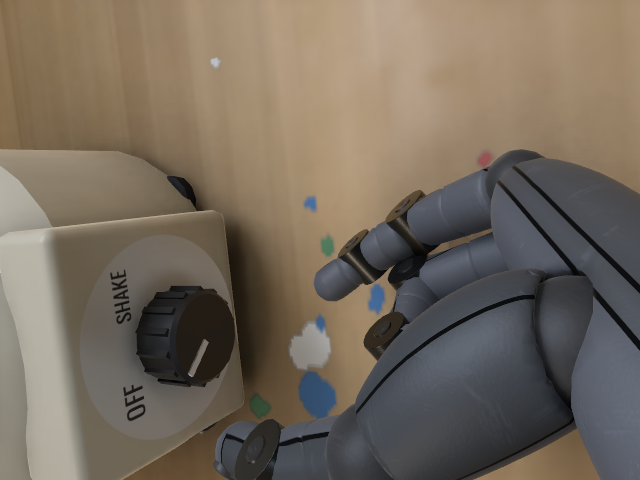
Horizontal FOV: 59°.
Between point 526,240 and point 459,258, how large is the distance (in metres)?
0.05

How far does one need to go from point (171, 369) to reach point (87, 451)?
1.26 inches

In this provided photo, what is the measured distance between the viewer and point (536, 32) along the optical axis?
16.3cm

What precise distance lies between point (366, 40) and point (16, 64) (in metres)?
0.20

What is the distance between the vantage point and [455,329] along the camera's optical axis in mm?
81

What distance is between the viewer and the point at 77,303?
16.3cm

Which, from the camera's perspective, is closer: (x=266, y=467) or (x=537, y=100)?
(x=266, y=467)

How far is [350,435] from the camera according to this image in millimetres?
93

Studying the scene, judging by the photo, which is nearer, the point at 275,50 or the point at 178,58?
the point at 275,50

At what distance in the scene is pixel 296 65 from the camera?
206 millimetres

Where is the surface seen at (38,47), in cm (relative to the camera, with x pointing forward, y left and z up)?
(28.0, 14.0, 9.6)

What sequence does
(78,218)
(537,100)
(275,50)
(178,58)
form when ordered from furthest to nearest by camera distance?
(178,58), (275,50), (78,218), (537,100)

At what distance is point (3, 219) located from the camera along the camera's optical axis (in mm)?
177

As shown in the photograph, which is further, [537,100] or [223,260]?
[223,260]

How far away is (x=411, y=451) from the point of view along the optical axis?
0.275 ft

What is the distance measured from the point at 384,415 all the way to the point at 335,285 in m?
0.08

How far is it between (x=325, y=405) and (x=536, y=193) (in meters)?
0.14

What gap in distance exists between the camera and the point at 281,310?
223mm

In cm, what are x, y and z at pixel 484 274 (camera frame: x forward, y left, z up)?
(13.6, -4.0, -0.8)

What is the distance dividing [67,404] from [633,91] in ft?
0.59

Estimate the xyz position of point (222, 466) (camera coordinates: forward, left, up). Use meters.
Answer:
(0.130, 0.022, -0.052)

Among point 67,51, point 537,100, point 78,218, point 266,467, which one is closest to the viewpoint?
point 266,467

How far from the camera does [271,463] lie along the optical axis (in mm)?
110
